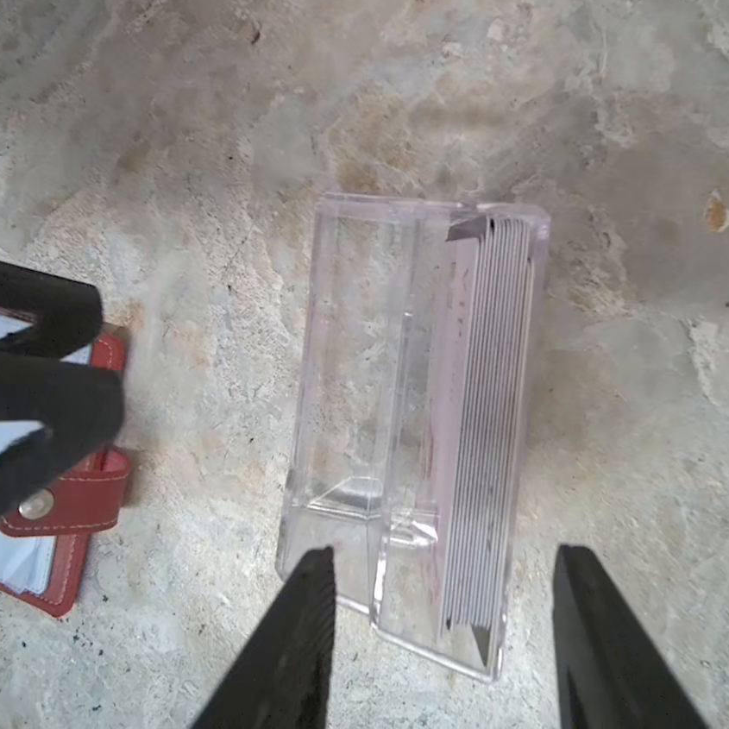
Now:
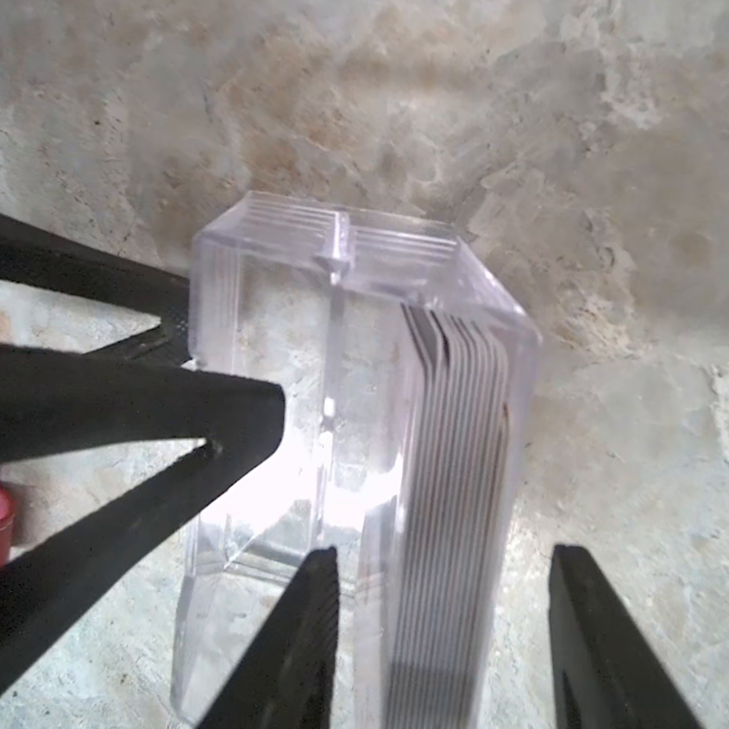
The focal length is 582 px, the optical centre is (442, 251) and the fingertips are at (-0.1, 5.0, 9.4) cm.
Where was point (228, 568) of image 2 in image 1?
[308, 512]
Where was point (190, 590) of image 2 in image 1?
[284, 531]
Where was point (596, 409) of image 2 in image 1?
[602, 358]
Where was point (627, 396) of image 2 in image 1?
[625, 346]
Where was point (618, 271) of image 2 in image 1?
[613, 250]
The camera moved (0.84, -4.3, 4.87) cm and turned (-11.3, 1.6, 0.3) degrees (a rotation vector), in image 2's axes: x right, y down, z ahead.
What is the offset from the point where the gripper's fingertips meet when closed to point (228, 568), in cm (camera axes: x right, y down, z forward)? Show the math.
Same point in image 1: (308, 512)
Lens distortion: small
Without the rotation = (308, 512) rotated by (11.3, -1.6, -0.3) degrees = (301, 386)
Disparity in y = 386 - 568 = -182 px
Pixels from centre = 386 - 251 = 135 px
Depth = (focal length · move down - pixels from centre · move ahead) / disparity = (582 · (-4.3) - 135 · 4.87) / (-182) = (-2502.6 - 657.45) / (-182) = -3160.05 / (-182) = 17.4 cm
Right of the camera ≈ -6.4 cm
Down from the camera ≈ 8.8 cm
From the fingertips = (right, down, depth) - fingertips = (-6.4, 8.8, 17.4) - (-0.1, 5.0, 9.4) = (-6.3, 3.8, 8.0) cm
Between the fingers? no
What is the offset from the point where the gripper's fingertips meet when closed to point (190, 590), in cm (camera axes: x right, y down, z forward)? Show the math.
Same point in image 1: (284, 531)
Lens distortion: small
Without the rotation = (284, 531) rotated by (11.3, -1.6, -0.3) degrees = (279, 403)
Disparity in y = 403 - 590 = -187 px
Pixels from centre = 403 - 251 = 152 px
Depth = (focal length · move down - pixels from centre · move ahead) / disparity = (582 · (-4.3) - 152 · 4.87) / (-187) = (-2502.6 - 740.24) / (-187) = -3242.84 / (-187) = 17.3 cm
Right of the camera ≈ -7.5 cm
Down from the camera ≈ 9.4 cm
From the fingertips = (right, down, depth) - fingertips = (-7.5, 9.4, 17.3) - (-0.1, 5.0, 9.4) = (-7.4, 4.4, 7.9) cm
Between the fingers? no
